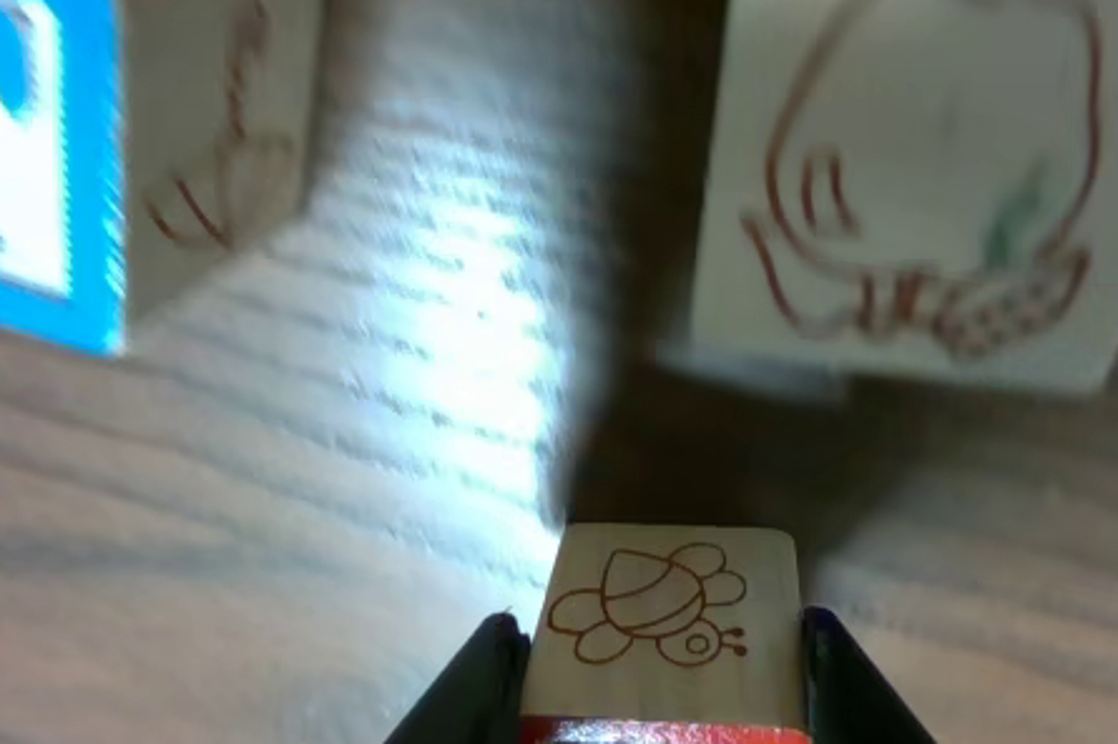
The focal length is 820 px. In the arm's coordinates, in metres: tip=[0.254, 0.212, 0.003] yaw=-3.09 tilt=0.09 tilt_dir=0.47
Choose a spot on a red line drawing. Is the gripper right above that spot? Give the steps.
Red line drawing: at (659, 591)
Where the gripper would land: (646, 685)
Offset right in the picture ≈ 0.001 m
Offset up in the picture ≈ 0.013 m
Picture right, in the arm's axes = (cos(yaw), sin(yaw)) = (cos(-3.09), sin(-3.09)) = (-0.999, -0.052)
Picture up, in the arm's axes = (-sin(yaw), cos(yaw)) = (0.052, -0.999)
Move = offset right × picture right + offset up × picture up = 0.001 × (-0.999, -0.052) + 0.013 × (0.052, -0.999) = (0.000, -0.013) m
Goal = tip + move = (0.254, 0.212) + (0.000, -0.013) = (0.254, 0.199) m
Length of the move = √(0.000² + (-0.013)²) = 0.013 m
Lined up (within 0.02 m)? 0.013 < 0.02, so yes
